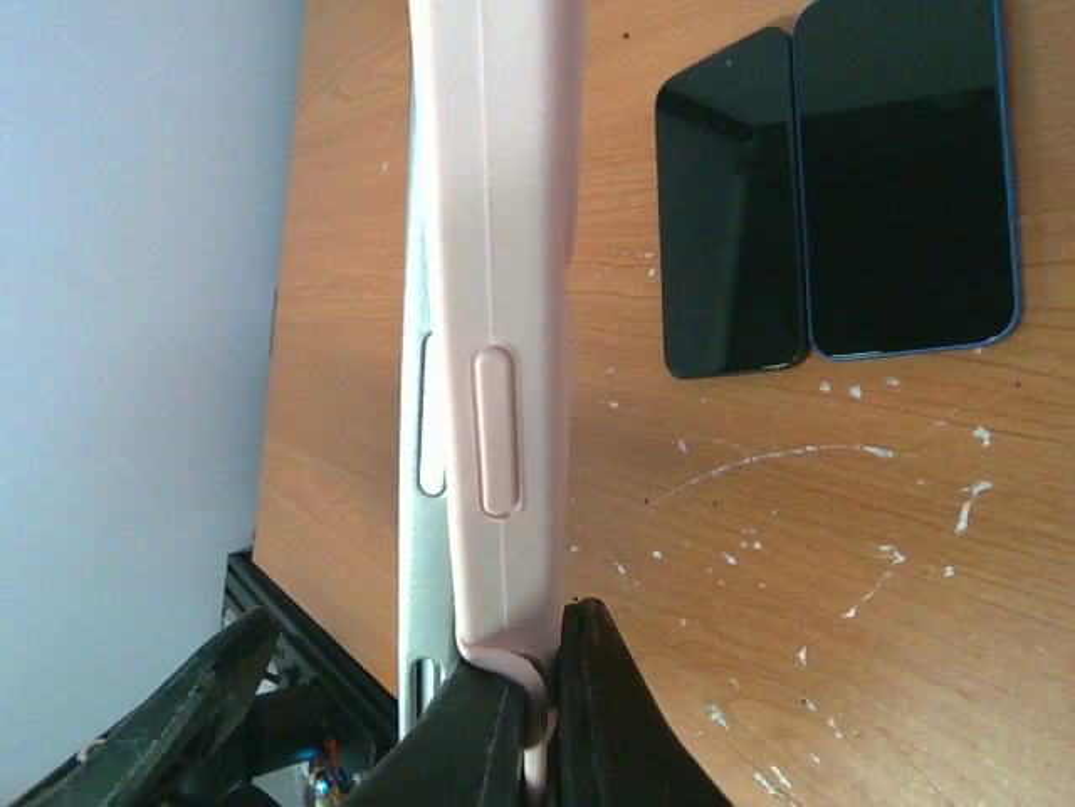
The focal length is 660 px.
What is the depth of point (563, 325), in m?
0.061
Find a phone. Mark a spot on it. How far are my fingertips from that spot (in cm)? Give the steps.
Where the fingertips would meet: pixel (547, 624), depth ≈ 9.6 cm
Phone: pixel (904, 142), depth ≈ 23.7 cm
Ahead = object depth − fingertip depth = 23.7 − 9.6 = 14.1 cm
Right of the fingertips ≈ 13.3 cm
Down from the fingertips ≈ -12.7 cm
Total distance = √(ahead² + right² + down²) = √(14.1² + 13.3² + (-12.7)²) = 23.2 cm
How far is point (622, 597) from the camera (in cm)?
33.8
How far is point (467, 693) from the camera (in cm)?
6.8
